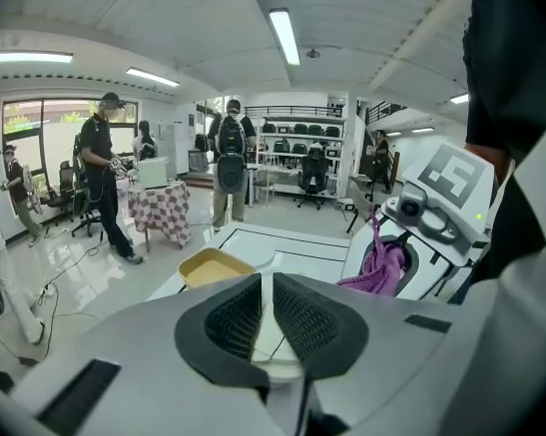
- Which has more distance from the camera: the point at (281,223) or the point at (170,102)?
- the point at (170,102)
- What's the distance to the point at (351,85) from the camera position?
- 8.8 ft
- Can you tell how far the point at (303,225) is from the camera?
- 8.4 ft
